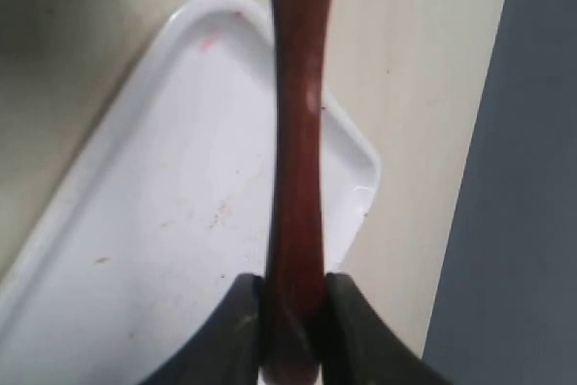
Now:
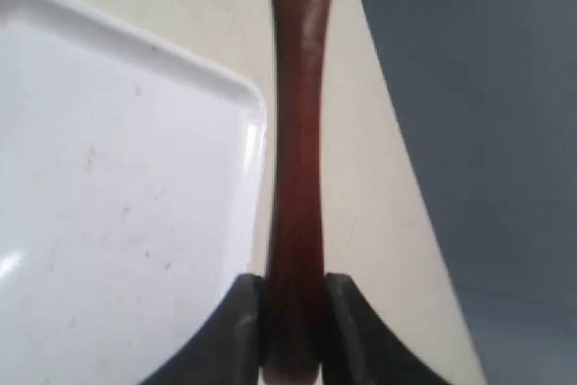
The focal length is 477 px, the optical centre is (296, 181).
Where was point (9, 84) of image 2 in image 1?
[183, 113]
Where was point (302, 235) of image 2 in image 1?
moved
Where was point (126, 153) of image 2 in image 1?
[249, 207]
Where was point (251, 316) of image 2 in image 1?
on the gripper
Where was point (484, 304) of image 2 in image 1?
hidden
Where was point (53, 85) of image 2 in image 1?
[221, 123]
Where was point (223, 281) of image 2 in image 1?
hidden
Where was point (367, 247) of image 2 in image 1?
hidden
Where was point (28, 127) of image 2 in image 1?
[181, 166]
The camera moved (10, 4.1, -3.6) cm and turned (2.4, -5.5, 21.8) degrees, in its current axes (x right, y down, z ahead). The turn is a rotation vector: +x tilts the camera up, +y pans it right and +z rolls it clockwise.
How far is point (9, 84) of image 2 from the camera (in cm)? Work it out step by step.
Same point in image 1: (183, 113)
Lens distortion: small
Without the rotation = (183, 113) rotated by (-2.4, 5.5, -21.8) degrees = (217, 171)
Shift in x = 217 - 9 = 208 px
Pixels from centre = 217 - 296 = -79 px
Depth = (focal length * move right - pixels from centre * move ahead) / shift = (477 * 10 - (-79) * (-3.6)) / 208 = (4770 - 284.4) / 208 = 4485.6 / 208 = 21.6 cm
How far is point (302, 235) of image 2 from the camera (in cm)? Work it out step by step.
Same point in image 1: it moved, so can't triangulate
Estimated depth ≈ 10.4 cm
